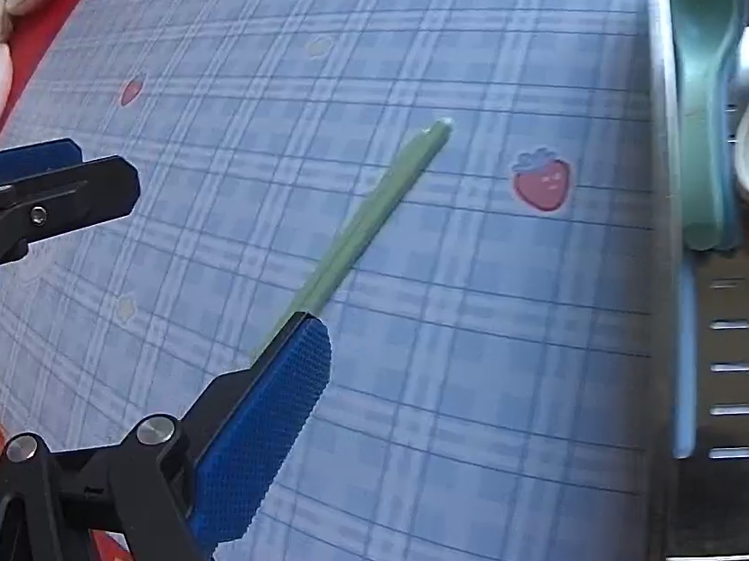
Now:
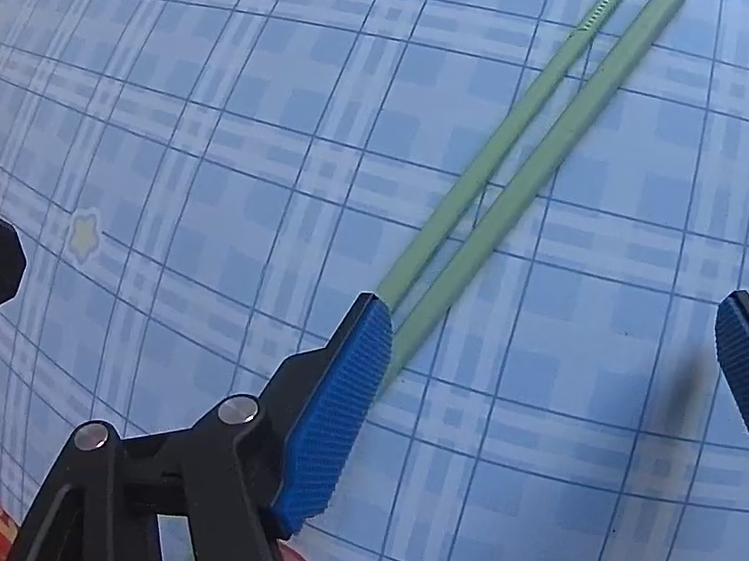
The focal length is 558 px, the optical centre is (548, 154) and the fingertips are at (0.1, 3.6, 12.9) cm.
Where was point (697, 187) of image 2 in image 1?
[439, 256]
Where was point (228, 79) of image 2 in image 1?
[204, 213]
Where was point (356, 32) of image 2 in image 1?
[268, 182]
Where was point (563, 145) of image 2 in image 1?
[363, 239]
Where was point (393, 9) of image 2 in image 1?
[287, 166]
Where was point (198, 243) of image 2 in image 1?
[188, 307]
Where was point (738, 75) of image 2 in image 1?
[476, 181]
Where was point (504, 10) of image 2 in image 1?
[344, 161]
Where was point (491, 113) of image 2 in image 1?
[332, 223]
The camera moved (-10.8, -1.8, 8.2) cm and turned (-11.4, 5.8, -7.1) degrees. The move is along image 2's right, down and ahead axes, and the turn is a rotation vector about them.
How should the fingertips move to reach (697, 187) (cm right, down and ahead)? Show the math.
Same point in image 1: (439, 256)
Lens distortion: small
With the camera's turn undone = (439, 256) rotated by (11.4, -5.8, 7.1) degrees = (376, 127)
Parallax in x = 376 - 697 = -321 px
Pixels from centre = 376 - 548 = -172 px
Depth = (focal length * move right - pixels from centre * move ahead) / parallax = (558 * (-10.8) - (-172) * 8.2) / (-321) = (-6026.4 - (-1410.4)) / (-321) = -4616 / (-321) = 14.4 cm
Right of the camera = (x - centre x) * depth / focal length = (697 - 548) * 14.4 / 558 = 3.8 cm
Down from the camera = (y - centre y) * depth / focal length = (187 - 154) * 14.4 / 558 = 0.9 cm
Offset = (right, down, depth) - fingertips = (3.8, 0.9, 14.4) - (0.1, 3.6, 12.9) = (3.7, -2.7, 1.5) cm
Between the fingers? no
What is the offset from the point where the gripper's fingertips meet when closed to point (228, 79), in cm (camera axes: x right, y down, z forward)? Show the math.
Same point in image 1: (204, 213)
Lens distortion: too large to triangulate
Depth by eye ~ 15.3 cm
Right of the camera ~ -10.0 cm
Down from the camera ~ -2.4 cm
Offset = (right, down, depth) - fingertips = (-10.0, -2.4, 15.3) - (0.1, 3.6, 12.9) = (-10.1, -6.0, 2.4) cm
Between the fingers? no
